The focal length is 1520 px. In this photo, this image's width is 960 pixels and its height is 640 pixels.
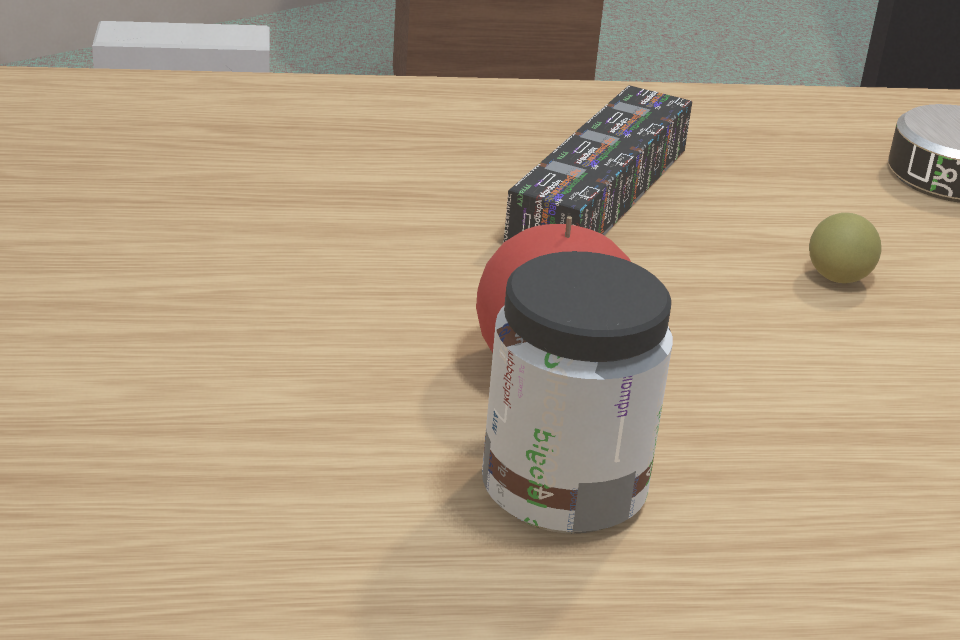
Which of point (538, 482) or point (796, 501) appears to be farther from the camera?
point (796, 501)

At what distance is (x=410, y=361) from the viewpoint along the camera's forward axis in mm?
761

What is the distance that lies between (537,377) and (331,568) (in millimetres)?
116

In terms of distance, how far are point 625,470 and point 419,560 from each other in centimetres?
9.4

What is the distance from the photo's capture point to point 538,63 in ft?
9.265

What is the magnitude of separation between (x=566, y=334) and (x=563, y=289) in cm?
3.1

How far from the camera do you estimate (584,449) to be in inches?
24.54

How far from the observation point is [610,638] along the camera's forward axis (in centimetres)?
60.0

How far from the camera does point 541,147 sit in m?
0.991

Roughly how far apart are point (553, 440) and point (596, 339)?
0.166 feet

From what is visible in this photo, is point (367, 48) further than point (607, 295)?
Yes

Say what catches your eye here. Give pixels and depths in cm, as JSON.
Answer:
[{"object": "box", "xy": [603, 164], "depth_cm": 88.9}]

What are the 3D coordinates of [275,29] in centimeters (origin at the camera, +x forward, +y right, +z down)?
(326.3, -43.9, -62.4)

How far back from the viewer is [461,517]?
0.658m

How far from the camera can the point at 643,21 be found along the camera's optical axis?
11.399ft

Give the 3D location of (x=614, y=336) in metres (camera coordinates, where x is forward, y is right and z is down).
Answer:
(0.600, 0.053, 0.007)

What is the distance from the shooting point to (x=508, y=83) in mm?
1080
